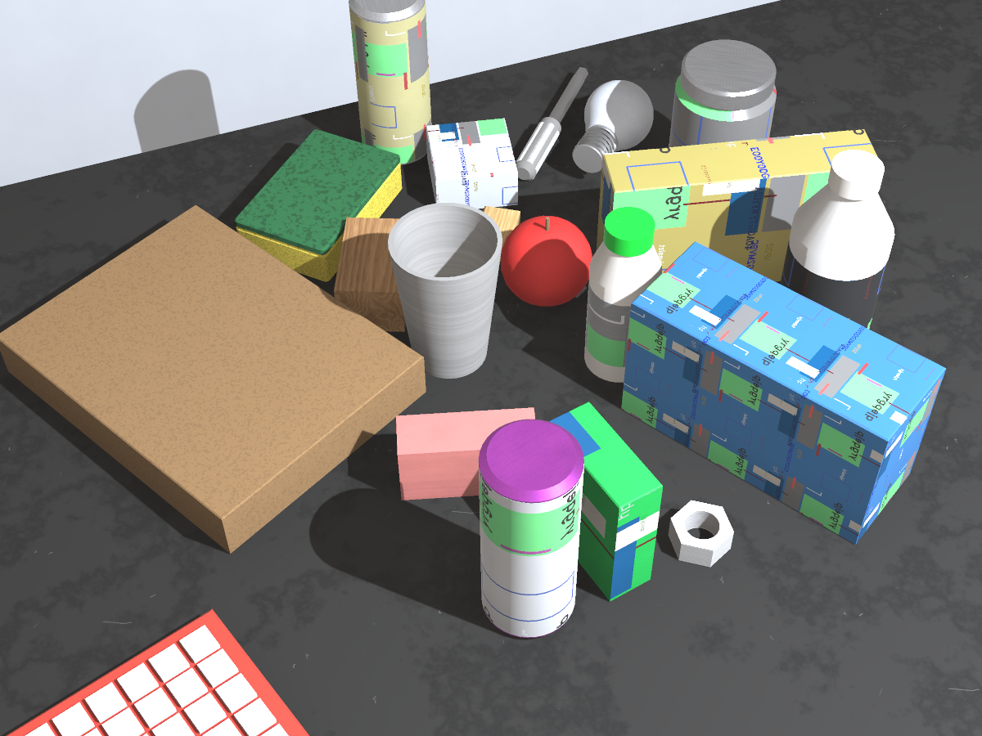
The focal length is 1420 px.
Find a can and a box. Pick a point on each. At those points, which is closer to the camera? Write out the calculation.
Can: at (392, 74), depth ≈ 100.1 cm
Box: at (777, 388), depth ≈ 79.5 cm
Compare the depths: 79.5 < 100.1
Answer: box
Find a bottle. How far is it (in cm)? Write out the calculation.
Pixel: (842, 240)
Opposite edges: (822, 305), (864, 152)
Span in the image = √((864 − 822)² + (305 − 152)²) = 159 px
Real span ≈ 9.6 cm
Depth = focal length × real span / span in the image = 1420 × 9.6 / 159 = 85.7 cm
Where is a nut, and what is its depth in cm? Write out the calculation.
Pixel: (705, 521)
Opposite edges: (669, 526), (732, 540)
Span in the image = √((732 − 669)² + (540 − 526)²) = 65 px
Real span ≈ 3.6 cm
Depth = focal length × real span / span in the image = 1420 × 3.6 / 65 = 78.6 cm
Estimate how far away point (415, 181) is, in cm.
105.6
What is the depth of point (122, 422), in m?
0.86
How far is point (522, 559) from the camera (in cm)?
73.3
